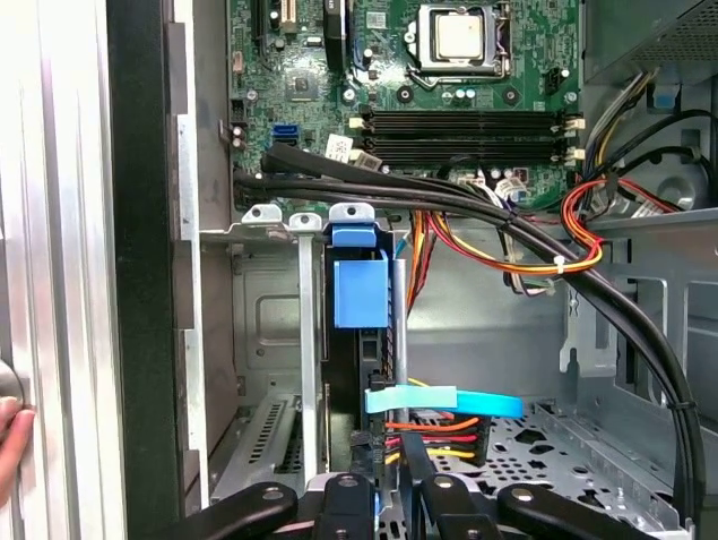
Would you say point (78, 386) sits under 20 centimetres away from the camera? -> No.
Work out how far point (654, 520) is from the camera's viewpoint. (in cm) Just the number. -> 19.6
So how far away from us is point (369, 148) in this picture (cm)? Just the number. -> 30.3
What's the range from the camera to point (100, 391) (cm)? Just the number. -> 32.5
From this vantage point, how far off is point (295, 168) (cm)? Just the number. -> 25.1
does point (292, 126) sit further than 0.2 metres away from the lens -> Yes.
